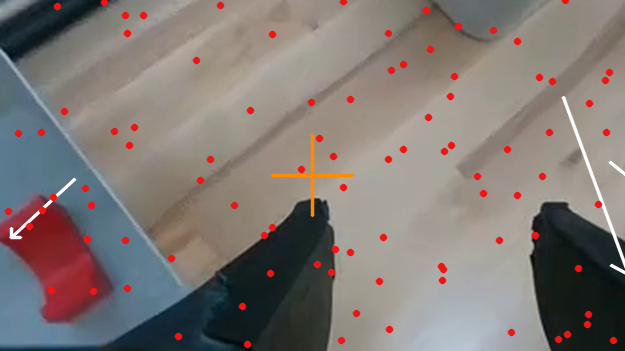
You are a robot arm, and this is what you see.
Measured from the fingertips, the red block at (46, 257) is 28.8 cm away.
